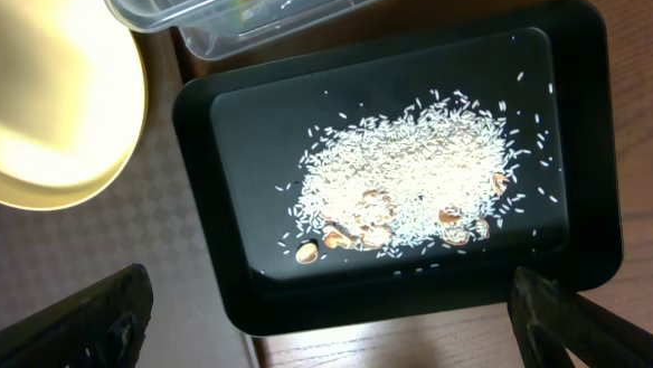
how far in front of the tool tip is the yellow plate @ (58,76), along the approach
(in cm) 20.4 centimetres
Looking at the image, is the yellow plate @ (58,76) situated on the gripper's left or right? left
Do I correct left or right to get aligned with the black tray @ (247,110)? left
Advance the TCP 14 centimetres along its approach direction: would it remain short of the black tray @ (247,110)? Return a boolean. true
